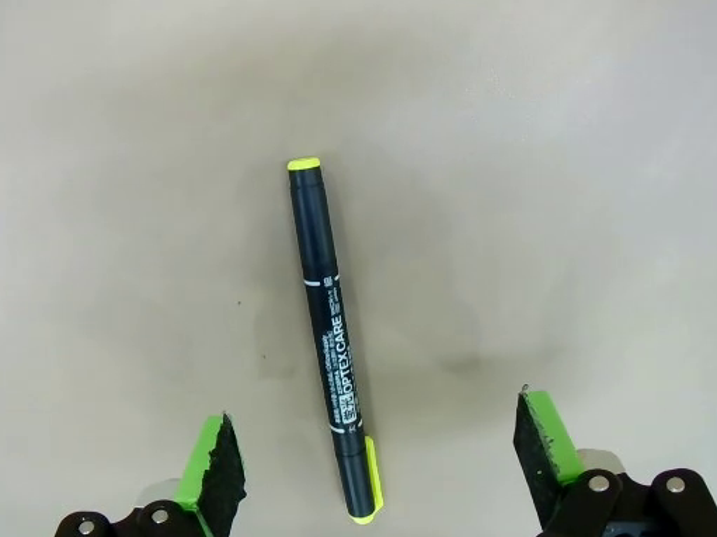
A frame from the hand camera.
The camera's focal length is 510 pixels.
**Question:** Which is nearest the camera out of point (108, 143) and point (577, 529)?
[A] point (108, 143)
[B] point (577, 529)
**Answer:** [B]

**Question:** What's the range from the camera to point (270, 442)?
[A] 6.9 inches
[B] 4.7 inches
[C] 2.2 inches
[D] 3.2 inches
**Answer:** [A]

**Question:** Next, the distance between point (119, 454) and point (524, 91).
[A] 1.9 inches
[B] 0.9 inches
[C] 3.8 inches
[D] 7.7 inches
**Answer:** [D]

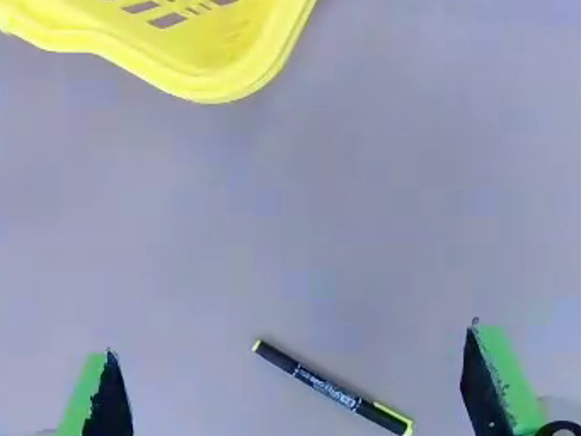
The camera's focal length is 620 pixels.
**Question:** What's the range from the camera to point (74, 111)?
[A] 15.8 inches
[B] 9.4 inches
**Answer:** [A]

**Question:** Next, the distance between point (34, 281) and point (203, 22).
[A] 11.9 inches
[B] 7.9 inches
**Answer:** [A]

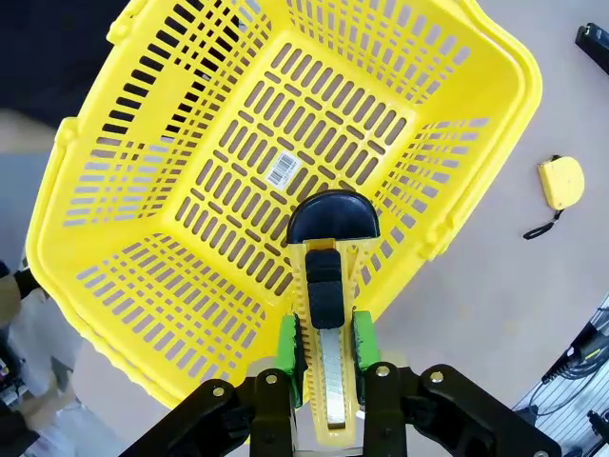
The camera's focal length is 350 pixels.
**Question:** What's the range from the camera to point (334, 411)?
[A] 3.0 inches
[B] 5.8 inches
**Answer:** [B]

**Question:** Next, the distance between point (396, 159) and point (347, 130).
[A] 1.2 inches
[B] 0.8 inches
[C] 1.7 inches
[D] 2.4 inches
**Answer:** [D]

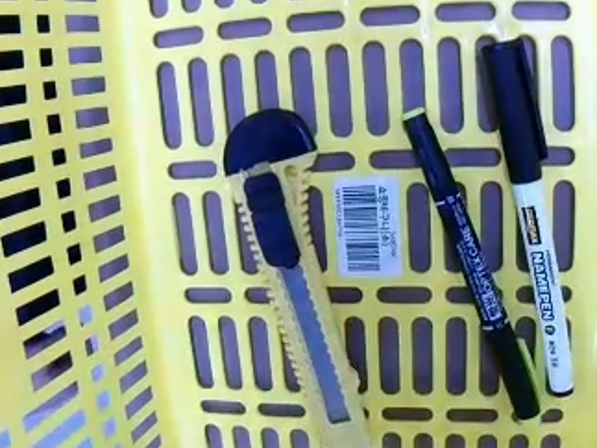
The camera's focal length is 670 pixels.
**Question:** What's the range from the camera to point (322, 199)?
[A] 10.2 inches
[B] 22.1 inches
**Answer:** [A]

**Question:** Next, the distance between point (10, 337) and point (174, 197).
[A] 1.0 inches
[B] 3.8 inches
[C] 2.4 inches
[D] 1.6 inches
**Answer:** [B]

